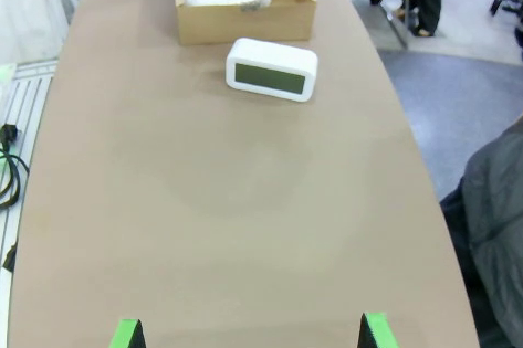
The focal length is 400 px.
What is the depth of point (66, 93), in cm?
62.1
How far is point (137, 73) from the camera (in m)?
0.643
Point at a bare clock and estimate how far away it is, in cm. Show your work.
Location: (271, 69)
Endpoints: (227, 60), (315, 78)
Size in pixels = sqrt((315 - 227)**2 + (78 - 60)**2) = 90 px
Real size ~ 13.5 cm
Depth = focal length * real size / size in pixels = 400 * 13.5 / 90 = 60.0 cm
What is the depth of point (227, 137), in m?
0.582
